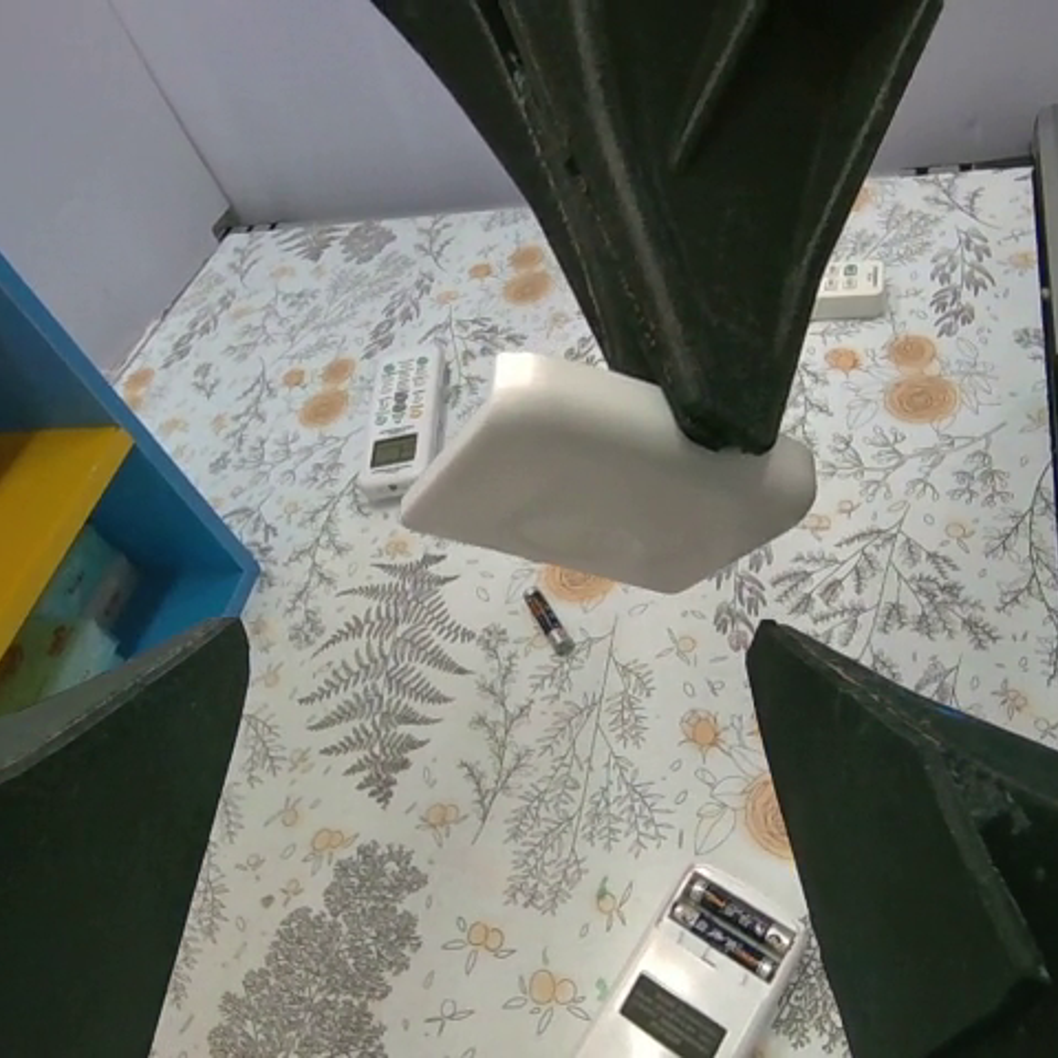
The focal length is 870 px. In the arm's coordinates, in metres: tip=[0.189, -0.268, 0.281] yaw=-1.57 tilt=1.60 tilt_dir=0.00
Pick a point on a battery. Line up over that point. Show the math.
Battery: pixel (704, 891)
Where the gripper would land: (676, 993)
Offset right in the image ≈ 0.015 m
Offset up in the image ≈ 0.038 m
Image right, in the arm's axes = (cos(yaw), sin(yaw)) = (cos(-1.57), sin(-1.57)) = (0.001, -1.000)
Image up, in the arm's axes = (-sin(yaw), cos(yaw)) = (1.000, 0.001)
Move = offset right * image right + offset up * image up = 0.015 * (0.001, -1.000) + 0.038 * (1.000, 0.001) = (0.038, -0.015) m
Target = tip + move = (0.189, -0.268) + (0.038, -0.015) = (0.227, -0.283) m
Length of the move = sqrt(0.038^2 + (-0.015)^2) = 0.041 m
Already lined up (within 0.02 m)? 0.041 >= 0.02, so no
